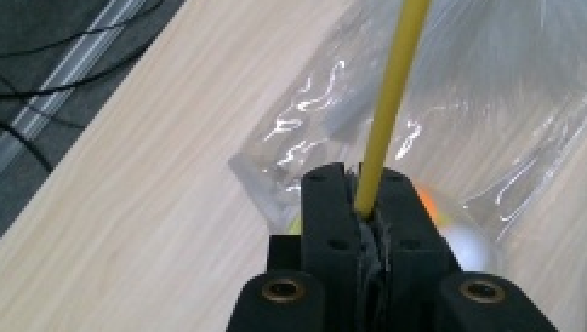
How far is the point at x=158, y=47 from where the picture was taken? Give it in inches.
19.1
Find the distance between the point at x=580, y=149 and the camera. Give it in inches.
14.8
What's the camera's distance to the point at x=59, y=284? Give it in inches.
18.0
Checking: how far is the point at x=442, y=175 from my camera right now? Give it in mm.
394
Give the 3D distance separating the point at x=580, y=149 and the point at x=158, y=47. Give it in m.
0.361
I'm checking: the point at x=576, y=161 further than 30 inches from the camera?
no
